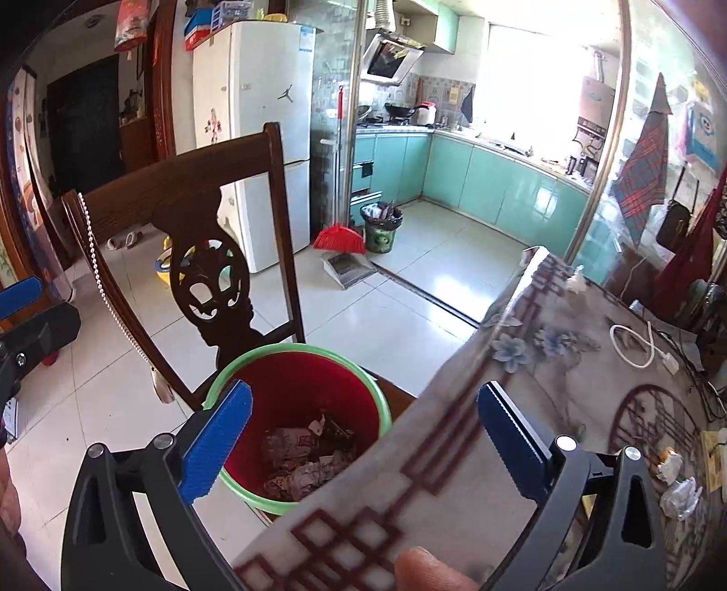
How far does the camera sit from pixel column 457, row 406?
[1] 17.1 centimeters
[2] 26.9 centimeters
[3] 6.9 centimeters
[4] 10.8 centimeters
2
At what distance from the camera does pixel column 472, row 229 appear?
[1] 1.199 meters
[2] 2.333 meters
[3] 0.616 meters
2
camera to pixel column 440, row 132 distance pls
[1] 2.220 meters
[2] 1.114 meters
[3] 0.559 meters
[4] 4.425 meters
1
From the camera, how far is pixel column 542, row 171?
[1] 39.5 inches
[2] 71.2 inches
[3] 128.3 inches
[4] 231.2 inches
2
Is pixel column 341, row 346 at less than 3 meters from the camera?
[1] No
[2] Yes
2
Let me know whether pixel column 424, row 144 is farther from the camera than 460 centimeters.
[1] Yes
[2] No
2
